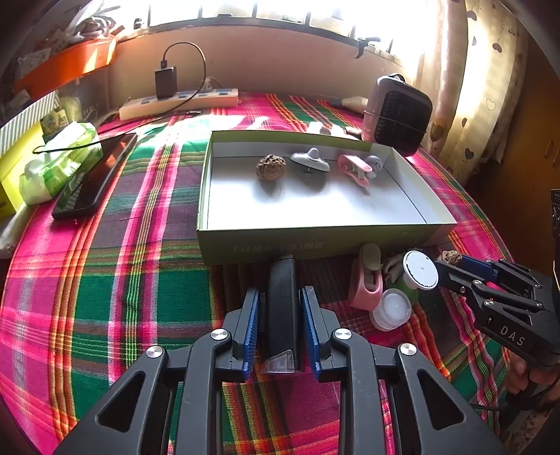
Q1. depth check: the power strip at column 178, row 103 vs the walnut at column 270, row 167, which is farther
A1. The power strip.

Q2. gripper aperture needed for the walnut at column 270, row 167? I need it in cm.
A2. 2.8 cm.

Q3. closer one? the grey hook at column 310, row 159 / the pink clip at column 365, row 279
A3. The pink clip.

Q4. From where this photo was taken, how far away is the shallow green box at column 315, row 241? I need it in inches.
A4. 5.6 in.

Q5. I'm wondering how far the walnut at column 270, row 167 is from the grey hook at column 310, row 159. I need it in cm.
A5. 4.6 cm.

